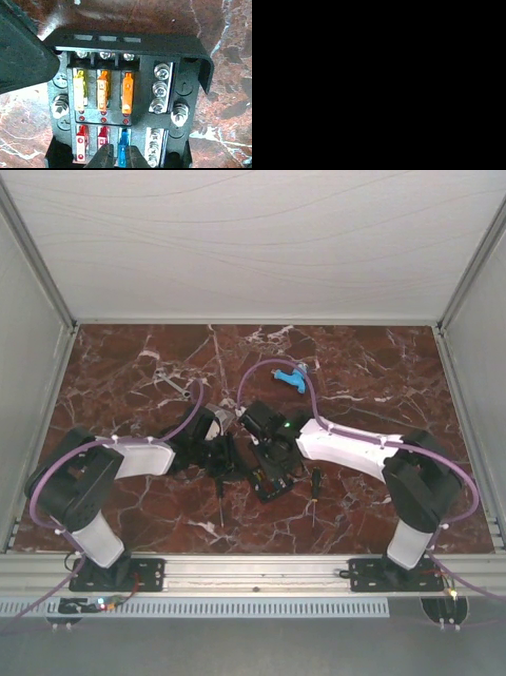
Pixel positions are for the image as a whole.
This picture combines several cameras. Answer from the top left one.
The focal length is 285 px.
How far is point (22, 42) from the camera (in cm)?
11.5
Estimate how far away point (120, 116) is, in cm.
15.9
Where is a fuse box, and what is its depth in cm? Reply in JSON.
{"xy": [138, 109], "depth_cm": 15.6}
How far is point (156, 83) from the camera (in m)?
0.147
